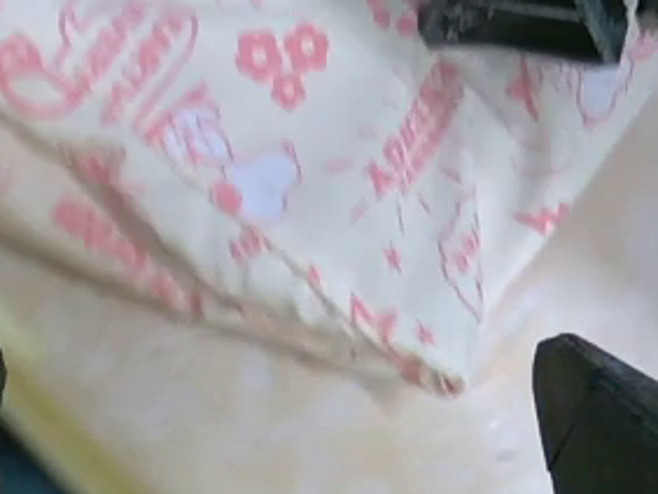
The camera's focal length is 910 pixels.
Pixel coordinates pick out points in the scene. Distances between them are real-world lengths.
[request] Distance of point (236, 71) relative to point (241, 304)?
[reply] Approx. 3.2 in
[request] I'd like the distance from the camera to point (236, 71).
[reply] Approx. 12.5 in
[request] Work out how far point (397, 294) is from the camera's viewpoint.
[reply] Approx. 12.5 in
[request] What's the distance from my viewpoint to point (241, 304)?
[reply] Approx. 12.5 in
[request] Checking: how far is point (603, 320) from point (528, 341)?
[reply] Approx. 1.3 in
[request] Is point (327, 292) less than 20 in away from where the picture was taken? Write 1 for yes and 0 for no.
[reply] 1
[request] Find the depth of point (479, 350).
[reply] Approx. 13.7 in
